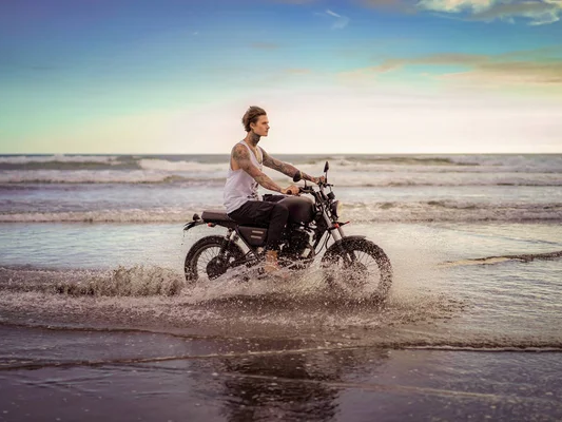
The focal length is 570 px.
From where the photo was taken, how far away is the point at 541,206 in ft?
53.8

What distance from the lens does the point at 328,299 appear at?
633cm

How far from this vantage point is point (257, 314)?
19.0ft

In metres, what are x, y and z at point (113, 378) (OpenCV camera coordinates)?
(-1.18, 1.18, 4.02)

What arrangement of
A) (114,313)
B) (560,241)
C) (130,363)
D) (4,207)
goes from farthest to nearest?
(4,207), (560,241), (114,313), (130,363)

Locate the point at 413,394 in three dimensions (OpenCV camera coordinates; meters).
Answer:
(0.87, 1.19, 3.70)

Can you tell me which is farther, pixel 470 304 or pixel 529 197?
pixel 529 197

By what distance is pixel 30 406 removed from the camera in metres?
3.55

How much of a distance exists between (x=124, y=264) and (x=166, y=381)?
486 centimetres

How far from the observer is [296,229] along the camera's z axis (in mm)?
6526

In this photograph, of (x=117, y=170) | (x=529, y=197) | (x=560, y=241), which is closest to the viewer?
(x=560, y=241)

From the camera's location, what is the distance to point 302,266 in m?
6.46

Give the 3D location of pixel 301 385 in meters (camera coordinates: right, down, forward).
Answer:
(0.14, 1.18, 3.85)

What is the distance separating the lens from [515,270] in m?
7.81

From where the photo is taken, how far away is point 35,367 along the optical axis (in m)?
4.25

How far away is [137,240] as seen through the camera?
10977 mm

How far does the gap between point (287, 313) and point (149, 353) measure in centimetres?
165

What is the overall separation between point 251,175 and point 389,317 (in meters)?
2.10

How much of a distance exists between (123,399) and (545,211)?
13684 millimetres

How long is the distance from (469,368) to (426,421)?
1039 mm

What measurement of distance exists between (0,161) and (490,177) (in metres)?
35.4

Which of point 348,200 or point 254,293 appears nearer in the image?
point 254,293

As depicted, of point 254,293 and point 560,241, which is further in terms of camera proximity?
point 560,241
